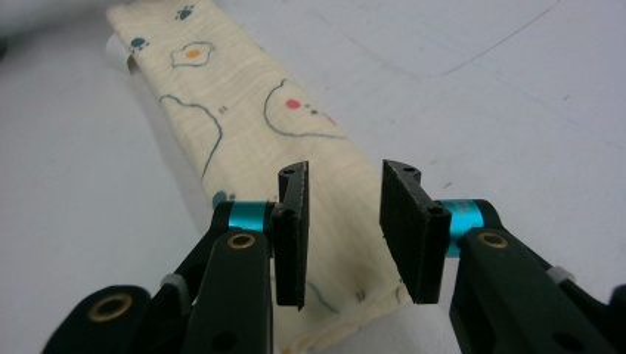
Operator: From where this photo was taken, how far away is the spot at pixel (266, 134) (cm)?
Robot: 16.5
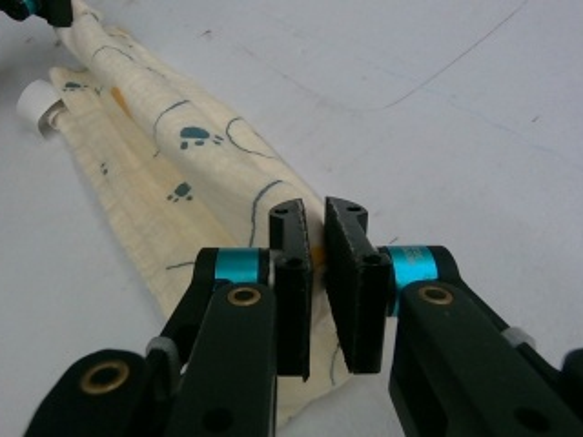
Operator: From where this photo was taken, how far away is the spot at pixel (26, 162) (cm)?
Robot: 25.7
